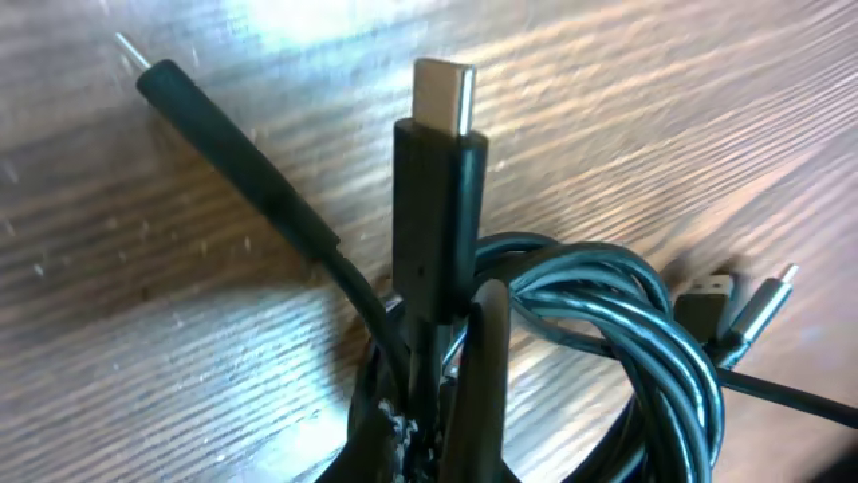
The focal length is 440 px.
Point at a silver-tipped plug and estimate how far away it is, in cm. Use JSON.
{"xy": [440, 93], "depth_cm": 7.2}
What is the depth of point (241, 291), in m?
0.109
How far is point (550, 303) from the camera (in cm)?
12.0
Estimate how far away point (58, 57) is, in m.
0.084
